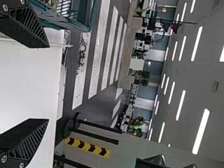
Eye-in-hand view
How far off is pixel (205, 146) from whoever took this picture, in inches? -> The camera is 138.5 in from pixel (205, 146).
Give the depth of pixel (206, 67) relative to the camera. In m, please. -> 4.483 m.
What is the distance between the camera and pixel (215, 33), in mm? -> It's roughly 4350 mm from the lens.
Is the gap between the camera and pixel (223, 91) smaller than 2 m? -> No.
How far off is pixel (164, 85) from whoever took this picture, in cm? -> I'd say 1132.9 cm.
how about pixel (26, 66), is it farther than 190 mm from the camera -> Yes.
